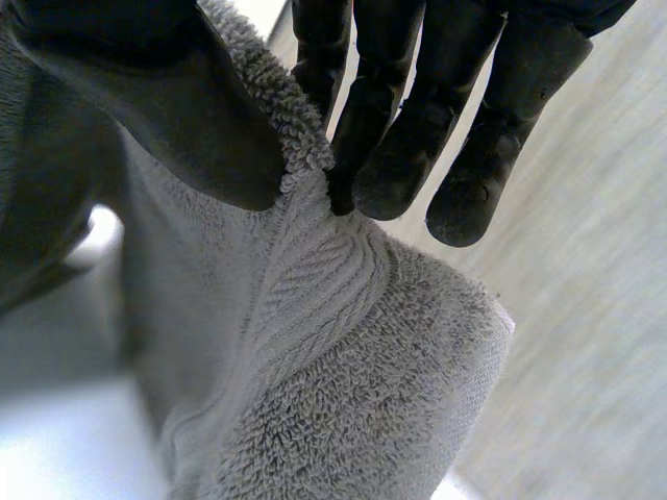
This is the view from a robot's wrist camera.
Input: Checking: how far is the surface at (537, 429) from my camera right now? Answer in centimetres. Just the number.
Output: 47
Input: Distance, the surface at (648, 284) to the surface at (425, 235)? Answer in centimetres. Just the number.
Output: 26
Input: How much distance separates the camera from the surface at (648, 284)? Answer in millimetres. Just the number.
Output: 430
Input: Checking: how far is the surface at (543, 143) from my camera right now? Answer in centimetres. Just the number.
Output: 51
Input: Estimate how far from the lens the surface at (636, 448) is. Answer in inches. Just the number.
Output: 17
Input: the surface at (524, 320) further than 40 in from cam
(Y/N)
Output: N
